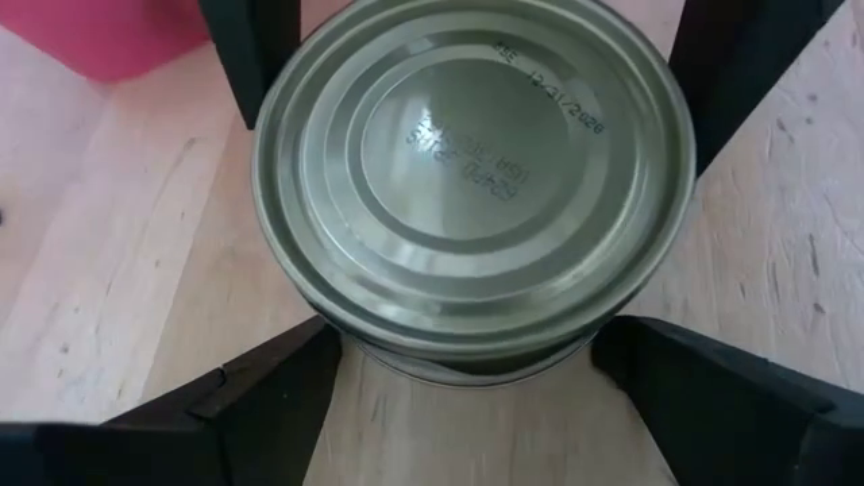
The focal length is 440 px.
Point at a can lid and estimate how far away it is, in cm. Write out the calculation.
Location: (475, 174)
Opposite edges: (254, 180), (693, 180)
Size in pixels = 693 - 254 = 439 px
Physical size ≈ 7.9 cm
Distance = focal length × physical size / size in pixels = 440 × 7.9 / 439 = 7.9 cm
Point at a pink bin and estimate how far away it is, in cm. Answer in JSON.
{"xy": [112, 38], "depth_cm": 13.0}
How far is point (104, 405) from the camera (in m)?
0.106
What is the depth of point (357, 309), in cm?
7.6
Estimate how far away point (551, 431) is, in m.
0.096
